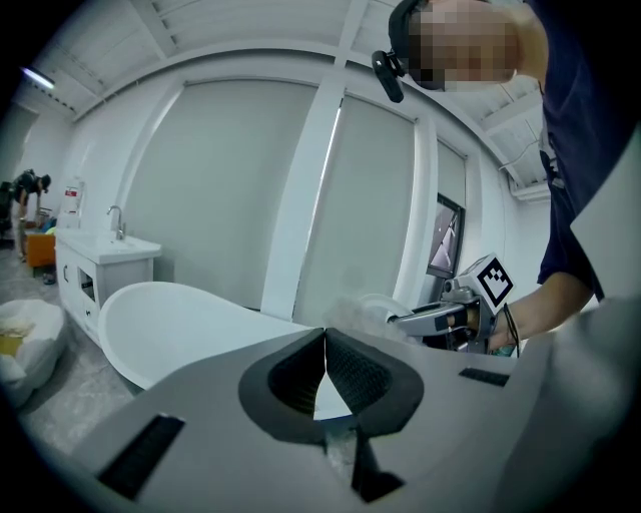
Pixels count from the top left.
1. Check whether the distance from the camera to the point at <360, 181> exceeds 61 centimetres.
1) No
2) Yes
2
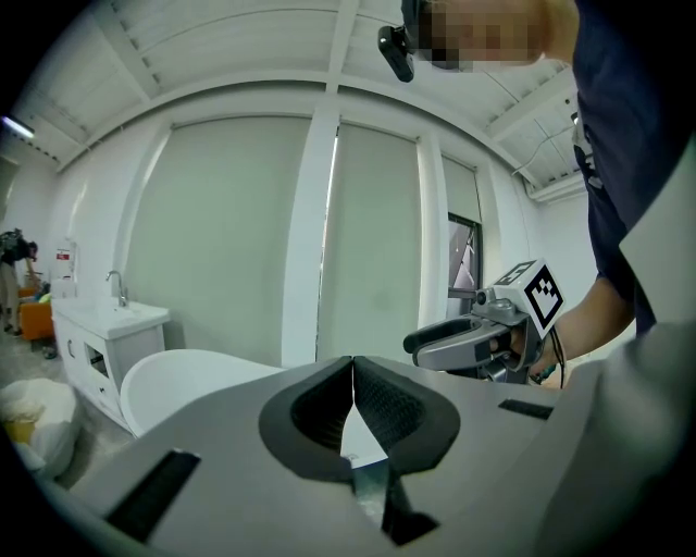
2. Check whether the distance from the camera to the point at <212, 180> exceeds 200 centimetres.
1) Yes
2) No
2
